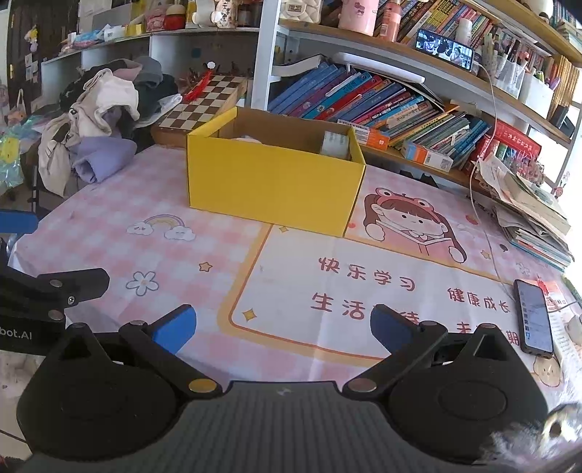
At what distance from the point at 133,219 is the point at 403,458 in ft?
1.375

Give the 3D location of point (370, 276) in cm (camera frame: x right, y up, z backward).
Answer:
(11.8, -4.6, -34.3)

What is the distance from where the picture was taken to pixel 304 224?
392 millimetres

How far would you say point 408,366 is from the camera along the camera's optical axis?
0.199ft

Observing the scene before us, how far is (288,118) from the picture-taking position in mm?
496

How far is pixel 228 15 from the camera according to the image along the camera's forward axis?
51.8cm

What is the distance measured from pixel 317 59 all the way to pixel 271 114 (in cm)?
25.8

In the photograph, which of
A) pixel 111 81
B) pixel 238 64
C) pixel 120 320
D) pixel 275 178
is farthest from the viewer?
pixel 238 64

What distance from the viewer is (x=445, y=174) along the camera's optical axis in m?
0.634

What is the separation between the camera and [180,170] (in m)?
0.501

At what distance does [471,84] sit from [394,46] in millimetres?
273

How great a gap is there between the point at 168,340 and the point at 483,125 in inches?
34.82

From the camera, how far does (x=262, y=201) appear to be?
377 mm

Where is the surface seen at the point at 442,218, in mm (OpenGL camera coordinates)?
(346, 51, -508)

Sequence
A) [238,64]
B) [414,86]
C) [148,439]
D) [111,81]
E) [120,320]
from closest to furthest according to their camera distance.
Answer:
1. [148,439]
2. [120,320]
3. [111,81]
4. [414,86]
5. [238,64]

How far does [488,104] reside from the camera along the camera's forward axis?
61.6 cm

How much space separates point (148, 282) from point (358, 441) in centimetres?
29.7

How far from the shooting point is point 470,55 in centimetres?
42.7

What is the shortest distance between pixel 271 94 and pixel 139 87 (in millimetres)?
378

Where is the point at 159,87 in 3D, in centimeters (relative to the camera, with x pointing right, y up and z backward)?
(-33.9, 43.2, -61.8)

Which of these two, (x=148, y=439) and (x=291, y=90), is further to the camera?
(x=291, y=90)

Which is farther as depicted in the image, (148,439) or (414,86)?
(414,86)
